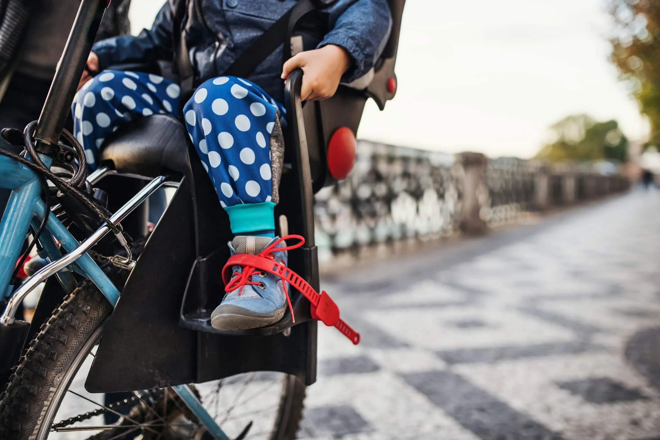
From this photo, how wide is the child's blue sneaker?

73 millimeters

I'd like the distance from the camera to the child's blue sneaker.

965 millimeters

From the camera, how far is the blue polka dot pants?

970 millimeters

